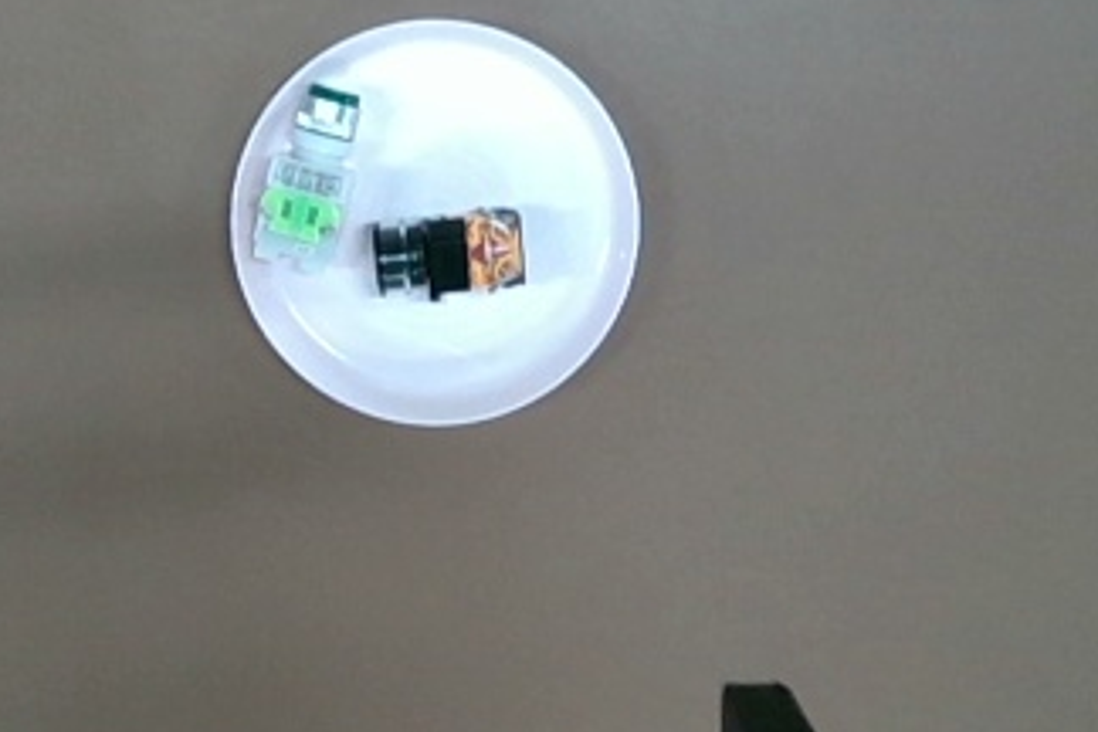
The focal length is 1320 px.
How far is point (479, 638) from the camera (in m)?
0.635
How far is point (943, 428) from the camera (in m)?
0.614
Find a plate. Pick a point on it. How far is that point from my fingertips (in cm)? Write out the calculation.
Where the fingertips would meet: pixel (335, 713), depth ≈ 16.4 cm
Plate: pixel (476, 120), depth ≈ 60.0 cm
Forward = object depth - fingertip depth = 60.0 - 16.4 = 43.6 cm
Right of the fingertips ≈ 3.6 cm
Down from the fingertips ≈ -11.2 cm
Distance = √(forward² + right² + down²) = √(43.6² + 3.6² + (-11.2)²) = 45.2 cm
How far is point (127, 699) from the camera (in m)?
0.644
